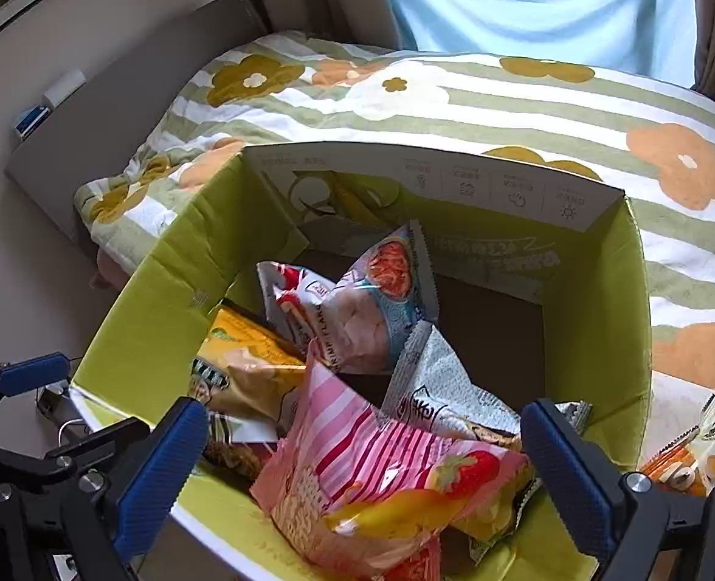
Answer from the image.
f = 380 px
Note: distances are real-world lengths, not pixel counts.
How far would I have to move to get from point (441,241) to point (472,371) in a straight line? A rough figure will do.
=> ~4 inches
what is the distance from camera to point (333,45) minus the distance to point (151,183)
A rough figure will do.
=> ~15 inches
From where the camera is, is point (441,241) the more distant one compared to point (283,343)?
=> yes
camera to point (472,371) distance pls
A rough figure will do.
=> ~10 inches
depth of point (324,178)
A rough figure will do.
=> ~11 inches
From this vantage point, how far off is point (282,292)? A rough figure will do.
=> ~10 inches
